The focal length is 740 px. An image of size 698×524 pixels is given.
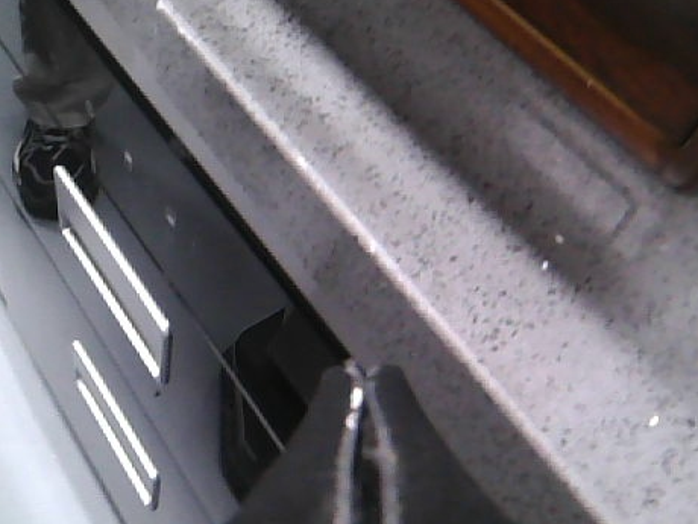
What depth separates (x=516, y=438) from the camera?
0.204 m

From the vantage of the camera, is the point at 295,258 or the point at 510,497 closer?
the point at 510,497

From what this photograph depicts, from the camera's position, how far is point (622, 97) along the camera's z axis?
27.6 cm

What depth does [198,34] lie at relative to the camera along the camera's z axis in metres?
0.277

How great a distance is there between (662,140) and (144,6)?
8.18 inches

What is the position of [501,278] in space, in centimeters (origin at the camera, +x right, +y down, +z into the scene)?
(4.8, 0.5, 23.2)

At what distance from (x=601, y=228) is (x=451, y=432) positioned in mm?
89

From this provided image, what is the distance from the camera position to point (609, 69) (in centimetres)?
27.6

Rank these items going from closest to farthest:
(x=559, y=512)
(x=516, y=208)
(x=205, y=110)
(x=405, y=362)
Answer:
(x=559, y=512) < (x=405, y=362) < (x=516, y=208) < (x=205, y=110)

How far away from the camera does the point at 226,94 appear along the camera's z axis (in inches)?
10.54

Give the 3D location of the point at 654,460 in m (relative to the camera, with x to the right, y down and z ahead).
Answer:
(0.082, 0.053, 0.203)

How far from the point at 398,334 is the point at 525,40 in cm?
14.4

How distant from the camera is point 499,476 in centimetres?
21.1

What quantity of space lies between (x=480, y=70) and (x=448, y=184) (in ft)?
0.227

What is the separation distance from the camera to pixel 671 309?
0.781 feet

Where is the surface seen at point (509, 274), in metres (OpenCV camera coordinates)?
(0.051, 0.004, 0.234)

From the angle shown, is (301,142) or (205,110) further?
(205,110)

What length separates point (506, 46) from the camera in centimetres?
31.0

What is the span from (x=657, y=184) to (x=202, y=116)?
175mm

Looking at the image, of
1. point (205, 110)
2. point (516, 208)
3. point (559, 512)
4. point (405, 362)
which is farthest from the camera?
point (205, 110)

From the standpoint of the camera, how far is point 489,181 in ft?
0.848

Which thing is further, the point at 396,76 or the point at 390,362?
the point at 396,76

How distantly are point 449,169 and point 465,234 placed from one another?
3.0 centimetres
